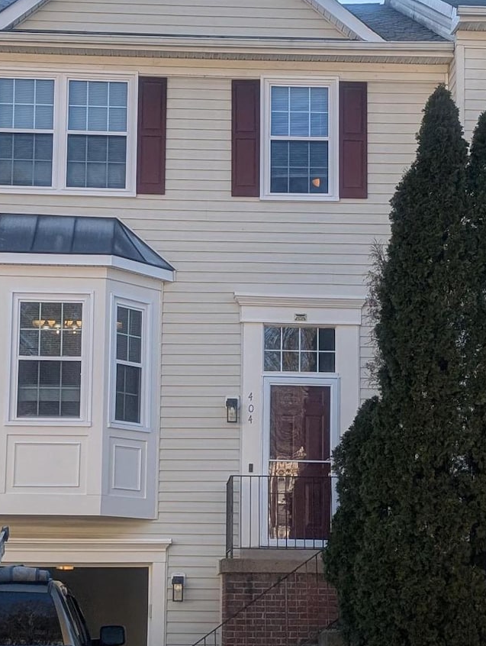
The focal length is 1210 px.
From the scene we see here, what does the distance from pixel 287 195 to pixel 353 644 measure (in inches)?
217

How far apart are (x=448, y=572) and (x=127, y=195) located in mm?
6169

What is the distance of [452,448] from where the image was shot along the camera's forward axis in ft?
33.5

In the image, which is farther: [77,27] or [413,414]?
[77,27]

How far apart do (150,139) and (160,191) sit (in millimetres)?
624

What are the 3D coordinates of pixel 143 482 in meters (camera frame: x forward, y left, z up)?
(13.35, 1.11, -1.77)

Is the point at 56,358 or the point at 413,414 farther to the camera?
the point at 56,358

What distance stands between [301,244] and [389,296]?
329cm

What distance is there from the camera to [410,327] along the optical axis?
418 inches

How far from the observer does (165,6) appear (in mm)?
14451

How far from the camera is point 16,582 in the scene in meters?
8.11

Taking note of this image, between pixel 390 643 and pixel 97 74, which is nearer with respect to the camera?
pixel 390 643

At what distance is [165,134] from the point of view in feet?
46.6

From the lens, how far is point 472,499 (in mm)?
10221

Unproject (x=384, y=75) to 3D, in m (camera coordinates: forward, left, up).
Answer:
(14.46, -1.67, 2.93)

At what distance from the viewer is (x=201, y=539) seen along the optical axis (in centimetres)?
1345

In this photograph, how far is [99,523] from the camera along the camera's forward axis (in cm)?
1328

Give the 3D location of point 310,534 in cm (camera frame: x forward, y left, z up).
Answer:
(1362, -77, -238)

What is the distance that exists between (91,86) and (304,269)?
10.8 feet

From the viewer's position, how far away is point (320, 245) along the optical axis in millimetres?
14071

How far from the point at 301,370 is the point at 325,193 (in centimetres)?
210
